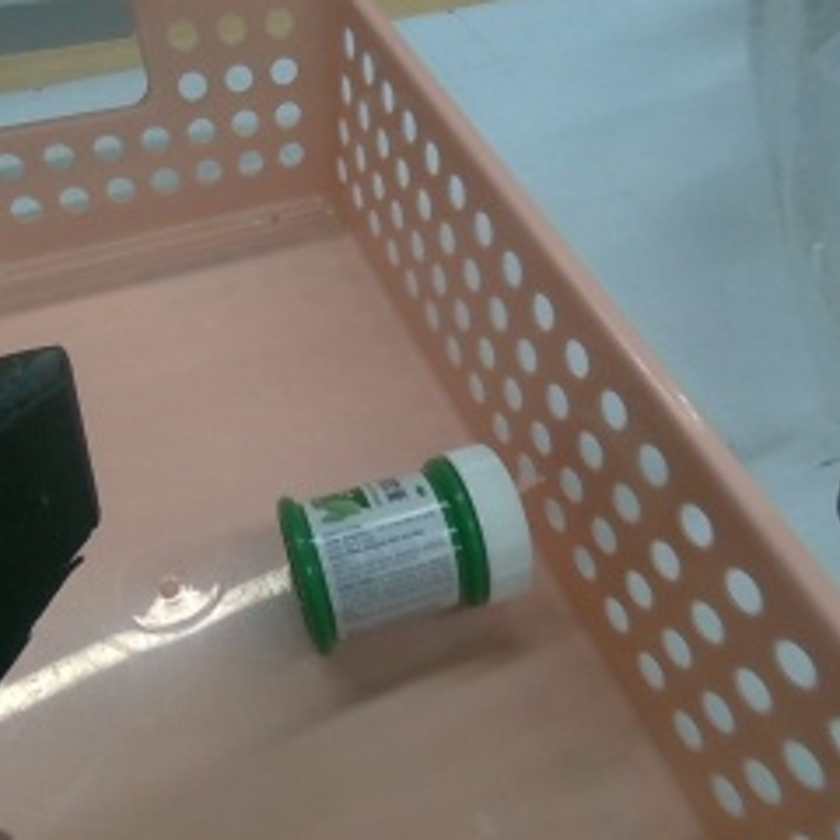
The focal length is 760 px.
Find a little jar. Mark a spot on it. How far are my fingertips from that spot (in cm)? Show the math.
Where the fingertips would meet: pixel (464, 387), depth ≈ 10.8 cm
Little jar: pixel (404, 544), depth ≈ 17.4 cm
Forward = object depth - fingertip depth = 17.4 - 10.8 = 6.6 cm
Right of the fingertips ≈ -1.1 cm
Down from the fingertips ≈ 3.3 cm
Total distance = √(forward² + right² + down²) = √(6.6² + (-1.1)² + 3.3²) = 7.5 cm
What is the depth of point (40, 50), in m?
0.215
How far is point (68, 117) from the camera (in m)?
0.228
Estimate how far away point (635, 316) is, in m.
0.272
